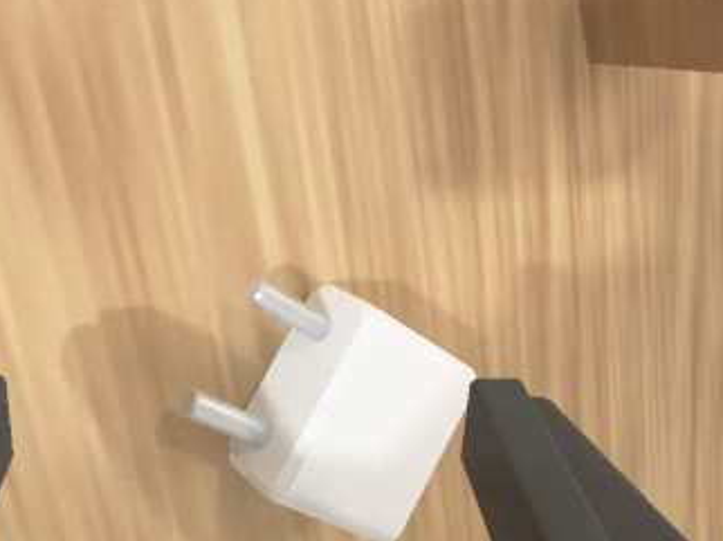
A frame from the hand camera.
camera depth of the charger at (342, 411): 0.130 m
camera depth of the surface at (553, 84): 0.167 m
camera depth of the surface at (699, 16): 0.148 m
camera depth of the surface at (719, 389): 0.240 m
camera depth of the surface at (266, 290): 0.123 m
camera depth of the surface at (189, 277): 0.126 m
